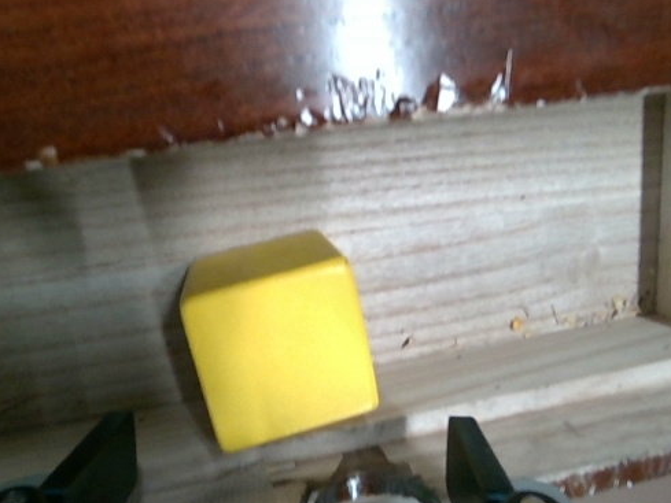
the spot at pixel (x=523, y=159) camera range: 0.21 m
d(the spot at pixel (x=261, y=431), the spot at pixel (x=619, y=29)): 0.14 m
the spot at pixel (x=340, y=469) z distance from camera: 0.17 m
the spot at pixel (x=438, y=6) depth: 0.10 m
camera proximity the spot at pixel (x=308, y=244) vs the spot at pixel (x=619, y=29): The spot at pixel (x=619, y=29)
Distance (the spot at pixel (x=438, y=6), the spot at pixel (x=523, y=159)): 0.12 m
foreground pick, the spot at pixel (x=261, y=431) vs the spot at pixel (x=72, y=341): The spot at pixel (x=261, y=431)
